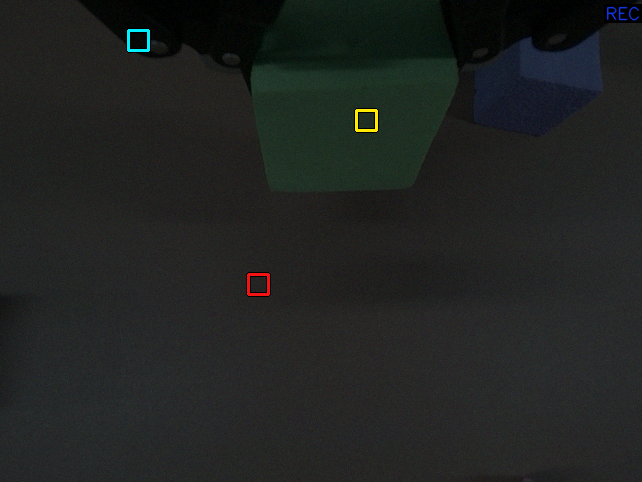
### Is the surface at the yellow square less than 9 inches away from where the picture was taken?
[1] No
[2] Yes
2

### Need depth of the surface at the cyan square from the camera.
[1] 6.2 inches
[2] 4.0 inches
2

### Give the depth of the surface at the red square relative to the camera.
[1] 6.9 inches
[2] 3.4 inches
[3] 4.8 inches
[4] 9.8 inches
4

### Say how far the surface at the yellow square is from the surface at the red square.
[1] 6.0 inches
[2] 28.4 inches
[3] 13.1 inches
1

